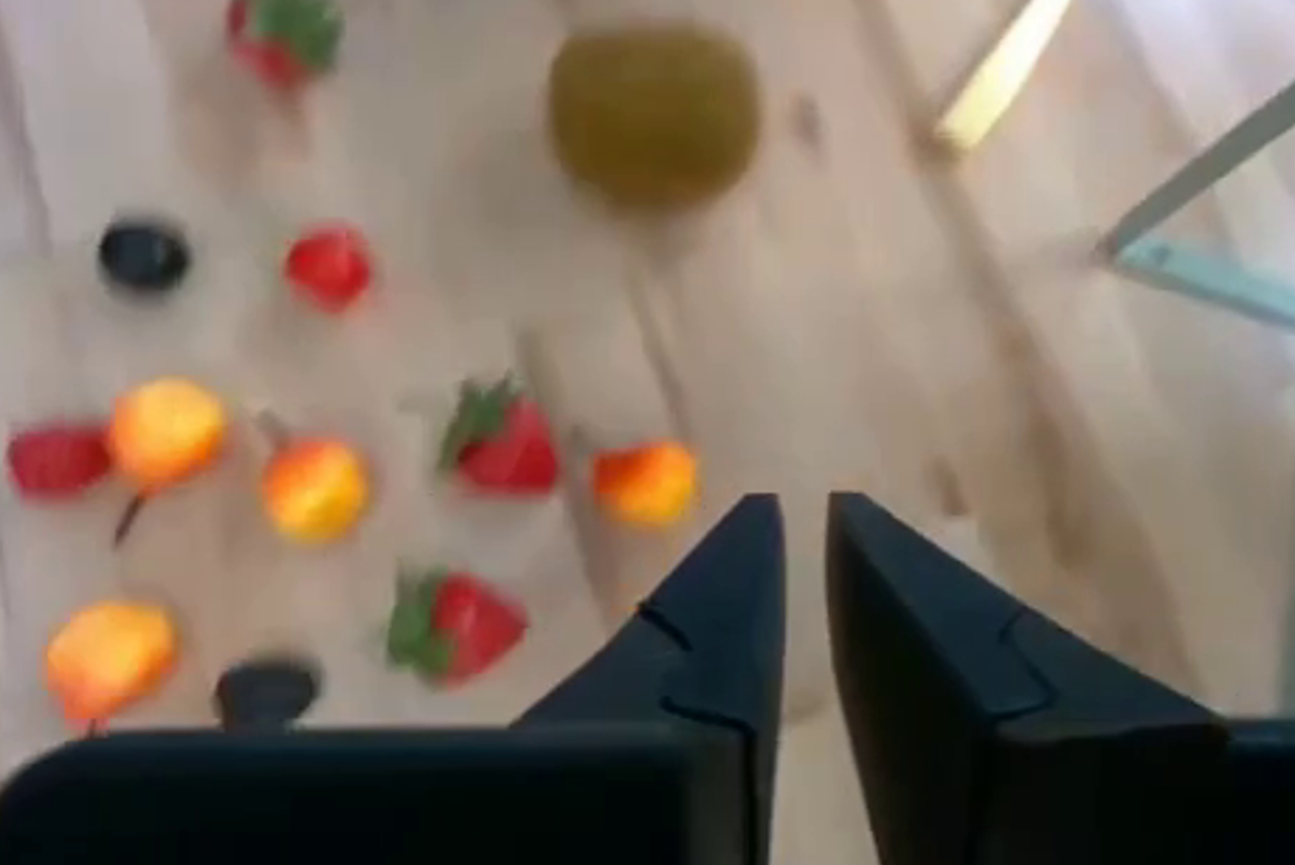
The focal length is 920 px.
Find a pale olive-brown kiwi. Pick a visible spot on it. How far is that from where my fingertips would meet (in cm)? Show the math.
Where the fingertips would meet: at (823, 540), depth ~ 10.9 cm
Pale olive-brown kiwi: at (657, 83), depth ~ 28.8 cm
Forward = object depth - fingertip depth = 28.8 - 10.9 = 17.9 cm
Right of the fingertips ~ -3.5 cm
Down from the fingertips ~ -11.3 cm
Total distance = sqrt(forward**2 + right**2 + down**2) = sqrt(17.9**2 + (-3.5)**2 + (-11.3)**2) = 21.5 cm
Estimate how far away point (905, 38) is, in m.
0.358
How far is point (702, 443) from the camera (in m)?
0.313
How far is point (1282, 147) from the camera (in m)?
0.372
